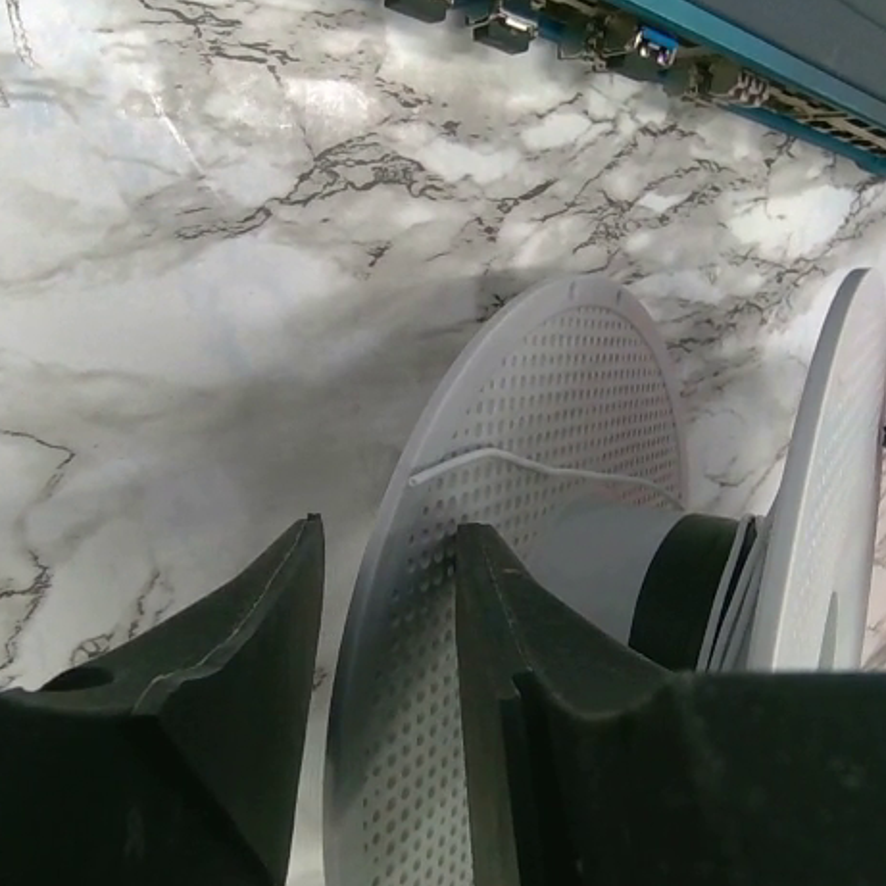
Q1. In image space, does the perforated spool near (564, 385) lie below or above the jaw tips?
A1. The perforated spool near (564, 385) appears above the jaw tips in the picture.

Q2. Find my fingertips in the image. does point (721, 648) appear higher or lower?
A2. In the image, point (721, 648) appears lower than the fingertips.

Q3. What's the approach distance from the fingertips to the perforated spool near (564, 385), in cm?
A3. 4.8 cm.

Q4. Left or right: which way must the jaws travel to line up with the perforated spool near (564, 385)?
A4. My answer: right.

